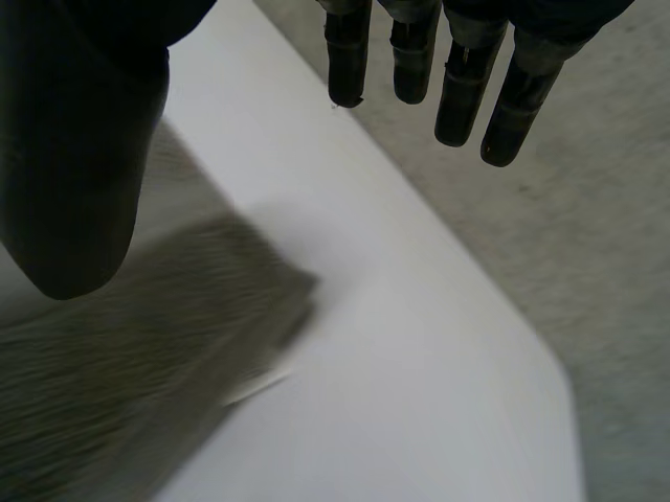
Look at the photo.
Is the point at (553, 304) more distant from the camera than 20 cm?
yes
Is the point at (519, 273) more distant from the camera than 100 cm?
no
Is the point at (581, 438) more distant from the camera than 50 cm?
yes
Is the point at (549, 232) more distant from the camera than 20 cm?
yes
